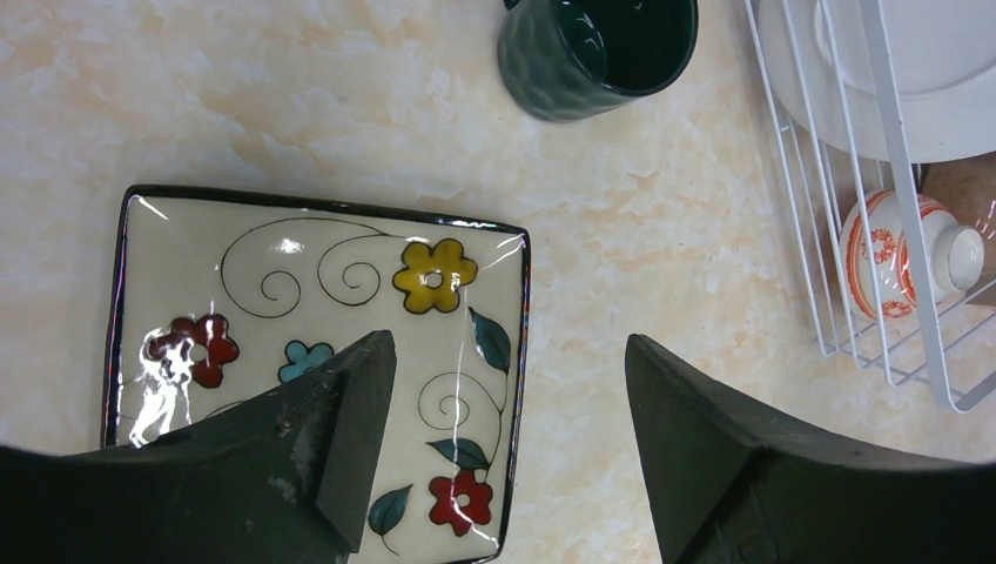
Left or right: which way does the teal mug travel to reach the plate near 261,276 in this shot? left
Which is it in the photo: is the teal mug up or down from the plate near 261,276? up
